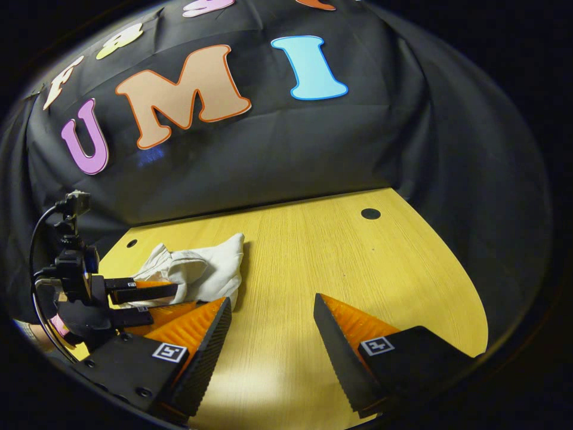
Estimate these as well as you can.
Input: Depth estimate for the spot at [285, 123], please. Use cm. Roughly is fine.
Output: 48
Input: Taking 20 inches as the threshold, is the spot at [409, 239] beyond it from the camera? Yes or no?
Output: No
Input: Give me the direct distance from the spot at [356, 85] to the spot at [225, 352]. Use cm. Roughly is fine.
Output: 77
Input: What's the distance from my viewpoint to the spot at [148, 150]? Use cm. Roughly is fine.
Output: 45
